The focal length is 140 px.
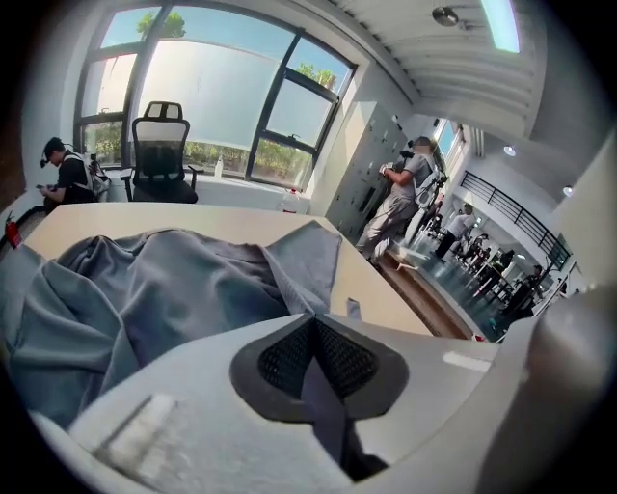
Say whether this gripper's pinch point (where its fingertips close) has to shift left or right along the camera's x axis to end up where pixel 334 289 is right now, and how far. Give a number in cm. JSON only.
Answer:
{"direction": "right", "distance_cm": 4.2}

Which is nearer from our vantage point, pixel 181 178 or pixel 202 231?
pixel 202 231

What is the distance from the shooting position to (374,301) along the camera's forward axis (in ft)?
1.02

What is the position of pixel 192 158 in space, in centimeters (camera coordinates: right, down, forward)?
(-146.6, -105.5, 135.6)

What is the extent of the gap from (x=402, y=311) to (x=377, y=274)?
127 mm

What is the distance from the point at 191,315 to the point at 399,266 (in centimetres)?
233.8

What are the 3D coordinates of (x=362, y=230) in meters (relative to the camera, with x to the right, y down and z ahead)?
(0.928, -0.245, 2.535)

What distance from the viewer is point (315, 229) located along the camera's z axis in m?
0.48

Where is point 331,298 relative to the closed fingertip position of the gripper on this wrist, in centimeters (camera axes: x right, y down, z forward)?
(3.3, 5.5, 16.5)

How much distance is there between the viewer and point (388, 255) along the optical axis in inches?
83.20

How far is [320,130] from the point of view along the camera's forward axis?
1.80 metres

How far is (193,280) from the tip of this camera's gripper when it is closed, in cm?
17.7

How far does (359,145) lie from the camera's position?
4.597 feet

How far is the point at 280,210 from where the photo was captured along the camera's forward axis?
192.9 centimetres

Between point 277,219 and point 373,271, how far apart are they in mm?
338

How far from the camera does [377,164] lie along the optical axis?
66.55 inches

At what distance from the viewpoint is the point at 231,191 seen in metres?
1.55

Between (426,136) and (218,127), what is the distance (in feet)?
12.79

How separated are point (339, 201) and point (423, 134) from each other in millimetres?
2731

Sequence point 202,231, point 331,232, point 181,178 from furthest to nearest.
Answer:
point 181,178 > point 331,232 > point 202,231

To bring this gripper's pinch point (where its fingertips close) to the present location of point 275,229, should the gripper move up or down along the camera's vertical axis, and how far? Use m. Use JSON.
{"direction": "up", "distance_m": 0.094}

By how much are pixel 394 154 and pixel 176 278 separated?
245.8cm

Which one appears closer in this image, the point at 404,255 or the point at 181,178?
the point at 181,178

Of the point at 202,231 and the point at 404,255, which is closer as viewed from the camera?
the point at 202,231

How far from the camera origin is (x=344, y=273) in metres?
0.36

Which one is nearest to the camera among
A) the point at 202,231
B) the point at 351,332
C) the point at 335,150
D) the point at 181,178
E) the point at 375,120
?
the point at 351,332

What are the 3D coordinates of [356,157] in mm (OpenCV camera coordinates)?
(525, -991, 1495)
